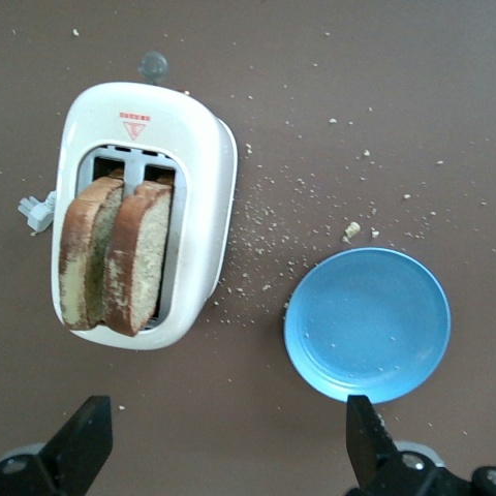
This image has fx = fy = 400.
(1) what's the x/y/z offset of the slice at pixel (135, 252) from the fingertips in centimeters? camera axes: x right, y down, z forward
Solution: -6.6, -6.2, 9.2
